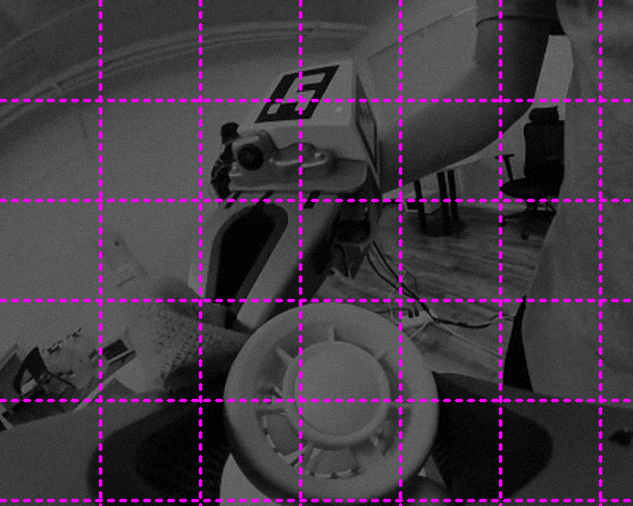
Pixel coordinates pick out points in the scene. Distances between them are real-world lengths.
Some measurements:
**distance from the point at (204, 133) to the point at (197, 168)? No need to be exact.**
~0.4 m

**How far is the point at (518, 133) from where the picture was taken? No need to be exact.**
~1.9 m

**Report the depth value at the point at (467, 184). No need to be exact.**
~2.8 m

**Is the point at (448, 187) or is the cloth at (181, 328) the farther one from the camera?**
the point at (448, 187)

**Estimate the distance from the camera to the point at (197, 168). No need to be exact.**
~2.5 m

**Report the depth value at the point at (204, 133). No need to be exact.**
~2.5 m

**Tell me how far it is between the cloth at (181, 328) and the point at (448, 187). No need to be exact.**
~3.0 m

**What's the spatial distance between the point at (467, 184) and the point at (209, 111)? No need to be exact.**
~3.3 m

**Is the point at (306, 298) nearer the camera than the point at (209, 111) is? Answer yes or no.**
yes

